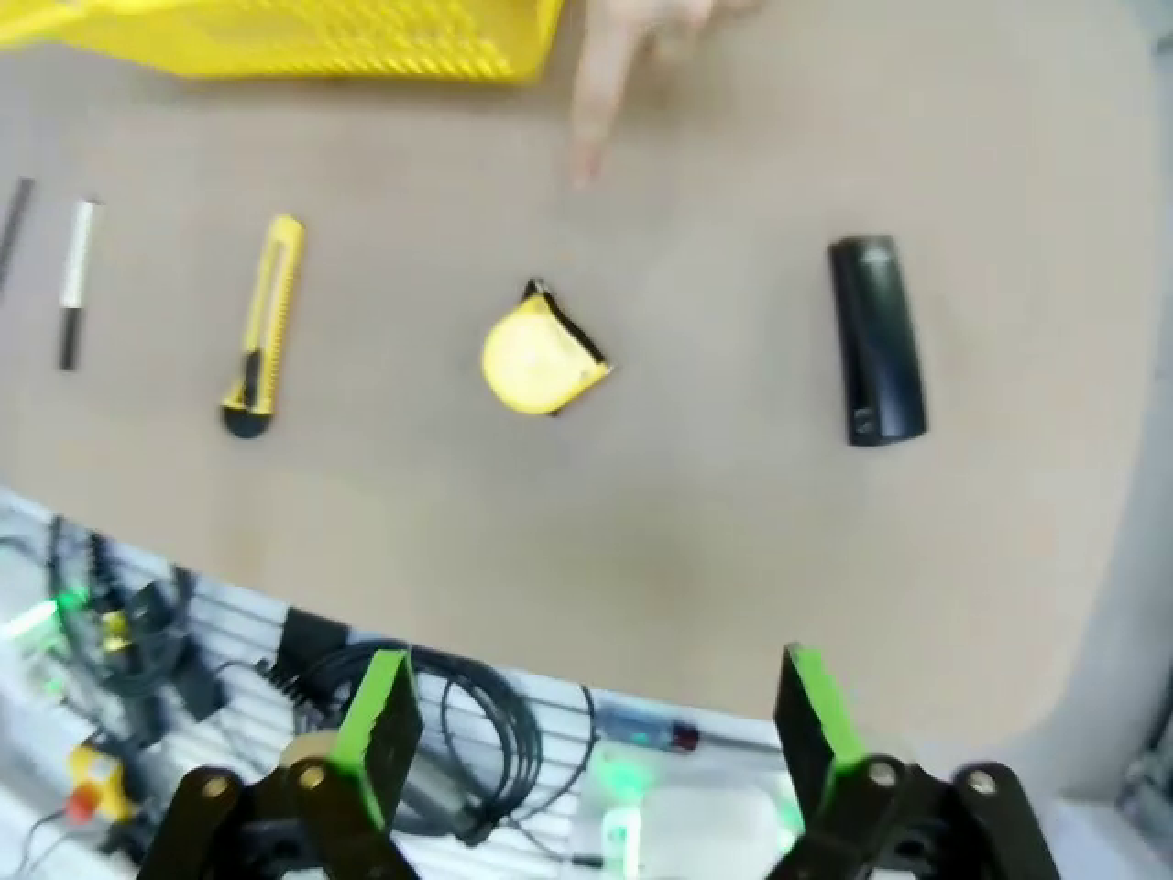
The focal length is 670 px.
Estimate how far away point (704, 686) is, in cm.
39.5
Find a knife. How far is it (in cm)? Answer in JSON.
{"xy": [264, 323], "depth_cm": 38.4}
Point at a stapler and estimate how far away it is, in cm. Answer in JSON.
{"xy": [875, 338], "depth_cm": 31.7}
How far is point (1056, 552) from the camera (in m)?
0.364
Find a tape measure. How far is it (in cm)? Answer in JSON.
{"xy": [541, 358], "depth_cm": 35.7}
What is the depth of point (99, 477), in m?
0.420
